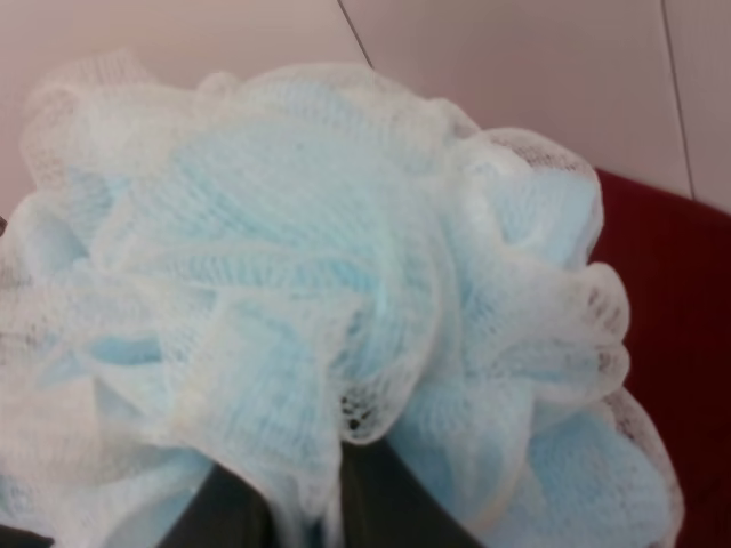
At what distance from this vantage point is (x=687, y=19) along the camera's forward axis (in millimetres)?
560

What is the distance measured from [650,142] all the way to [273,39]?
1.258ft

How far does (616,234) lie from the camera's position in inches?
21.67

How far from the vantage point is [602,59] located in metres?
0.622

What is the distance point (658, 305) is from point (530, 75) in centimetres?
29.4

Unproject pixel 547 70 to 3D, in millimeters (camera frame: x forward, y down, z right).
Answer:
(670, -207, 166)

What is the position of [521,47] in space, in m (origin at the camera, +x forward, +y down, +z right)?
(0.676, -0.231, 0.143)

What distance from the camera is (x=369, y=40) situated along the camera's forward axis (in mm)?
740

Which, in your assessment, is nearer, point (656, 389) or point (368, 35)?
point (656, 389)

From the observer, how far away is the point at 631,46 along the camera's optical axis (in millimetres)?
598

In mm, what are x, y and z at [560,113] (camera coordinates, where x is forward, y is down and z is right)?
(672, -167, 179)

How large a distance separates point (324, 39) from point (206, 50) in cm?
12.2

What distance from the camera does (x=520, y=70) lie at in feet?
2.276

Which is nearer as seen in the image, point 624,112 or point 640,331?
point 640,331

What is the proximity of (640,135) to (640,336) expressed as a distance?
211 millimetres

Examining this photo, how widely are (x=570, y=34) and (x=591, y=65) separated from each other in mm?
33

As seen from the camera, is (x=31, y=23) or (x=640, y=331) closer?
(x=640, y=331)

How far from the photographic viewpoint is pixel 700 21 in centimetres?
55.5

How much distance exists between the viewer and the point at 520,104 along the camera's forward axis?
70.7cm

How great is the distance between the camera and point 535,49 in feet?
2.190

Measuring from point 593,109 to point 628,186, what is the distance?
0.106 metres
